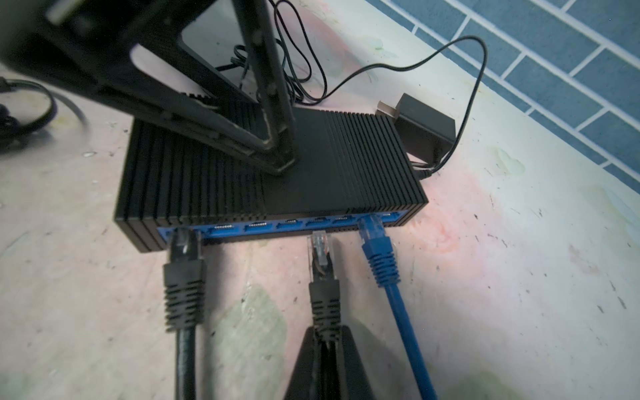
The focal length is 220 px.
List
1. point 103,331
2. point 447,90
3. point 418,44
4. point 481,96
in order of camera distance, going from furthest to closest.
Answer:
point 418,44
point 481,96
point 447,90
point 103,331

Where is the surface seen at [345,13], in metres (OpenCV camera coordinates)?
(0.027, -0.253, 0.310)

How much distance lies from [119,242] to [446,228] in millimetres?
186

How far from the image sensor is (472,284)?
0.143 meters

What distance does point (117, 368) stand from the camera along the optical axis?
0.078 metres

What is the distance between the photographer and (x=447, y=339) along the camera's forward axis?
0.120 m

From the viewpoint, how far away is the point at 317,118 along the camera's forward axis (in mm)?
135

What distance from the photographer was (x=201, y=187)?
3.63 inches

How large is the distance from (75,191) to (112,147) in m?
0.028

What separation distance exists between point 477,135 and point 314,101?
0.185m

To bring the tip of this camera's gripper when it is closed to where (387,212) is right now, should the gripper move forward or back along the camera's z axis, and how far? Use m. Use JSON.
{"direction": "forward", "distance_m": 0.031}

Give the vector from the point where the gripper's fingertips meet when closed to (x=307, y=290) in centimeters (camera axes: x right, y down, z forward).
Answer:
(-0.8, -1.3, 1.6)

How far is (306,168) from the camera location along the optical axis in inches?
4.45

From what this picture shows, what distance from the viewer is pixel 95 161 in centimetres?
11.1

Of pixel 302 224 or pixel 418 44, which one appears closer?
pixel 302 224

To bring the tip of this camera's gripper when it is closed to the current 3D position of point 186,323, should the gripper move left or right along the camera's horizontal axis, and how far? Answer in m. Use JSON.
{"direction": "left", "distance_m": 0.047}

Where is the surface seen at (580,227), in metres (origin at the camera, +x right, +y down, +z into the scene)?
(0.246, 0.015, 0.217)

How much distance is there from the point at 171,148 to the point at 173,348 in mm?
75

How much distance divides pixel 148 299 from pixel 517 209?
267 millimetres

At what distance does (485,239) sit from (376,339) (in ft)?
0.388

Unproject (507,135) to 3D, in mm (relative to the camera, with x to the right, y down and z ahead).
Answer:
(219, -83, 270)

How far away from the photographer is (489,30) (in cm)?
32.6

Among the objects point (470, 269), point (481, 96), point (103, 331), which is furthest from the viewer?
point (481, 96)

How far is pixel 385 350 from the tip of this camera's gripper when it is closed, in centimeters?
3.5

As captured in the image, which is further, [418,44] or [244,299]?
[418,44]

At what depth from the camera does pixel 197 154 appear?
9.9 cm
